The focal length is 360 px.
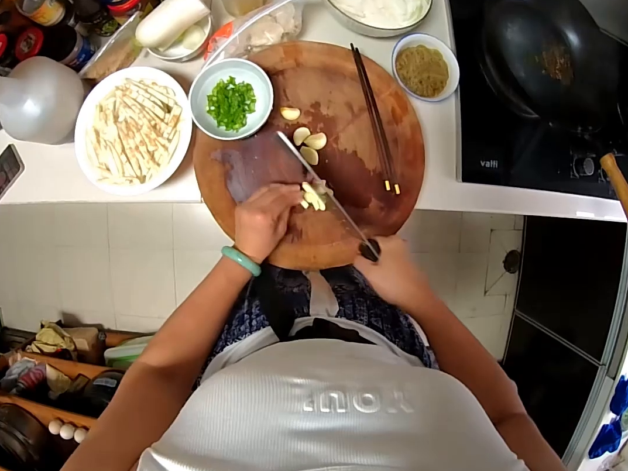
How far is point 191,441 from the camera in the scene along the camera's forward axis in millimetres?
204

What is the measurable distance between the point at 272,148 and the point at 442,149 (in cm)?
32.2

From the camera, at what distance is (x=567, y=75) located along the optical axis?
0.55 m

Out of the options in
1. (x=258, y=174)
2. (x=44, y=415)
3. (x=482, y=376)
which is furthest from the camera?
(x=44, y=415)

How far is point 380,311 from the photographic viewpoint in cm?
46.9

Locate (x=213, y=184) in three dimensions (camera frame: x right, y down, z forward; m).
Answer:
(-0.157, -0.080, 0.549)

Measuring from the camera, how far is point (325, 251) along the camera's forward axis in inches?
22.67

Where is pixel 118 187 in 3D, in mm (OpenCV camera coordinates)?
(-315, -79, 520)

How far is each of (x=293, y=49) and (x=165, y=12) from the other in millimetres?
221

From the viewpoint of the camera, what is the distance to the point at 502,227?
156.2 centimetres

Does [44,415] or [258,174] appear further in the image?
[44,415]

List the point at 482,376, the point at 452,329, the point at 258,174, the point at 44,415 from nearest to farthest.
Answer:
the point at 482,376 < the point at 452,329 < the point at 258,174 < the point at 44,415

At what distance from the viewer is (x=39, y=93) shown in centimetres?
40.8

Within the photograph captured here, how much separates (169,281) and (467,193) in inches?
47.17

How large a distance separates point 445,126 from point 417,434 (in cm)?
56.2

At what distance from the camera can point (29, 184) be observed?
0.57 m

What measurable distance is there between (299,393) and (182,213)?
1274 millimetres

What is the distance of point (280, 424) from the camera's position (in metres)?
0.22

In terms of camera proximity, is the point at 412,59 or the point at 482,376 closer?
the point at 482,376

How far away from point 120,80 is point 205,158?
21.1 cm

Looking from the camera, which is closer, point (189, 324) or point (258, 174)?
point (189, 324)

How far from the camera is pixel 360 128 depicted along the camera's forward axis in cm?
55.8

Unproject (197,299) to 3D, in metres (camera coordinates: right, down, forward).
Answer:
(-0.152, 0.085, 0.452)
